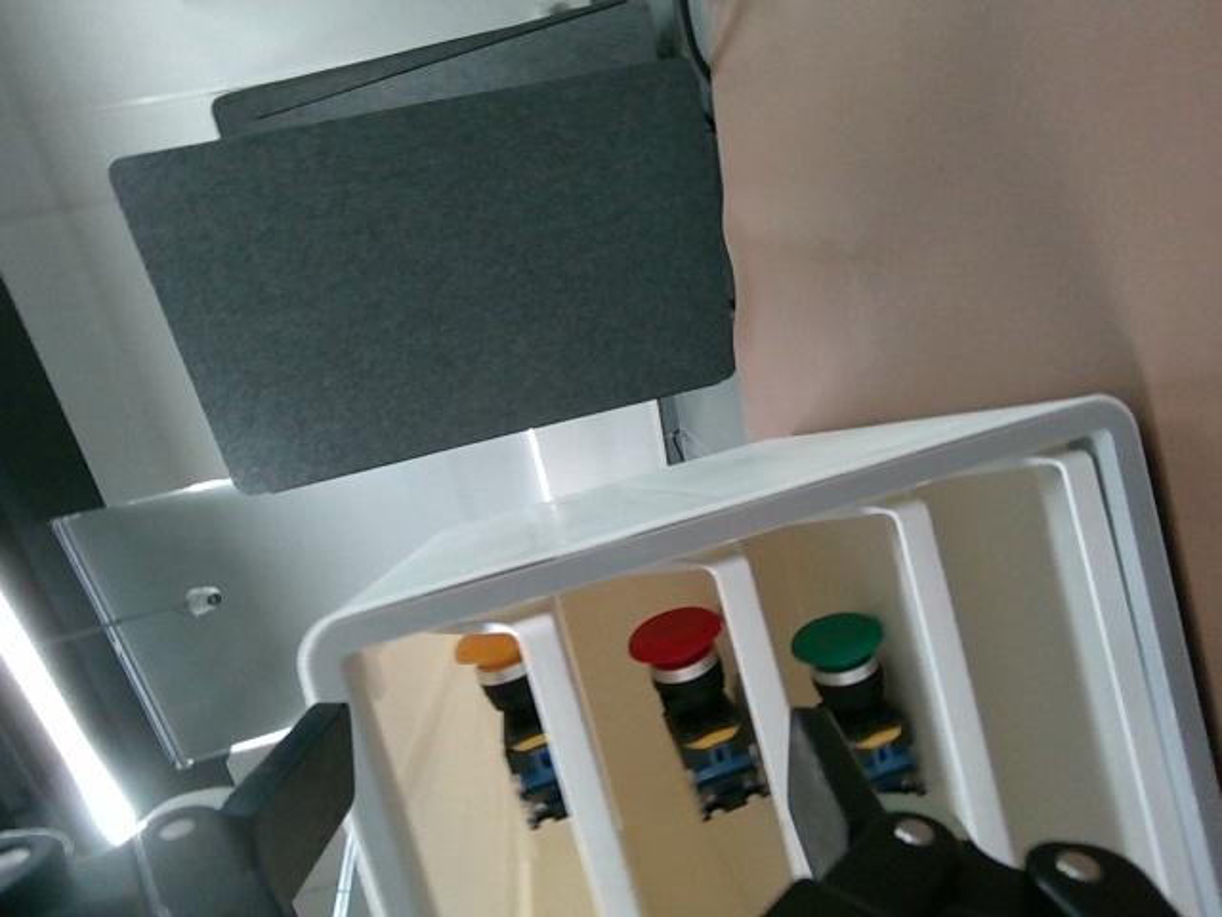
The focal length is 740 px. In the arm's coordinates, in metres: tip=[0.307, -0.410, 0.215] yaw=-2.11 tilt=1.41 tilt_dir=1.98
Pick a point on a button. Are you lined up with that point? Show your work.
Button: at (491, 652)
Spot straight below the gripper: right of the image
Offset right in the image: about -0.061 m
Offset up in the image: about -0.102 m
Image right, in the arm's axes = (cos(yaw), sin(yaw)) = (cos(-2.11), sin(-2.11)) = (-0.513, -0.858)
Image up, in the arm's axes = (-sin(yaw), cos(yaw)) = (0.858, -0.513)
Move = offset right * image right + offset up * image up = -0.061 * (-0.513, -0.858) + (-0.102) * (0.858, -0.513) = (-0.056, 0.105) m
Target = tip + move = (0.307, -0.410) + (-0.056, 0.105) = (0.251, -0.305) m
Distance to move = sqrt((-0.056)^2 + 0.105^2) = 0.119 m
Lined up (within 0.02 m)? 0.119 >= 0.02, so no
